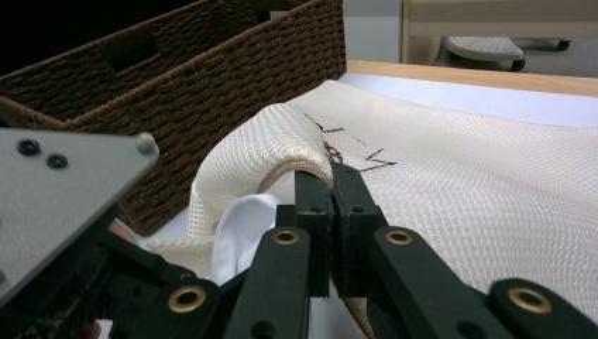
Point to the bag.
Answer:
(459, 175)

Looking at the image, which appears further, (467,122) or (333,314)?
(467,122)

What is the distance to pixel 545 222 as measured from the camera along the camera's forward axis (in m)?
0.181

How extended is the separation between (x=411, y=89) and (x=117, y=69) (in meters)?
0.423

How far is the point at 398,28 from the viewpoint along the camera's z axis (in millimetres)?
1333

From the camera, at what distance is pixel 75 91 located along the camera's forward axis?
41.7cm

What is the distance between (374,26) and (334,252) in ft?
4.914

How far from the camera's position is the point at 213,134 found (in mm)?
303

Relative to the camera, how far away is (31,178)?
3.04 inches

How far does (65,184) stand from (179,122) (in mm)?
204

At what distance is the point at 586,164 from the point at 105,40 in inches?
22.27

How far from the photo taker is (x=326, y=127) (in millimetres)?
334

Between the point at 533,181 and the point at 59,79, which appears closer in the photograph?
the point at 533,181

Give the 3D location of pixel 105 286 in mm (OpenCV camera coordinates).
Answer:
(-75, 45, 118)

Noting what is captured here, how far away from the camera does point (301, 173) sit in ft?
0.347

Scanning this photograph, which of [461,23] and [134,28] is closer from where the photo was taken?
[134,28]

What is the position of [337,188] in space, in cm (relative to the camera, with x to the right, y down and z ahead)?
(1.2, 0.6, 9.3)

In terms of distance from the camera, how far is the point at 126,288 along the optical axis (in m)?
0.121
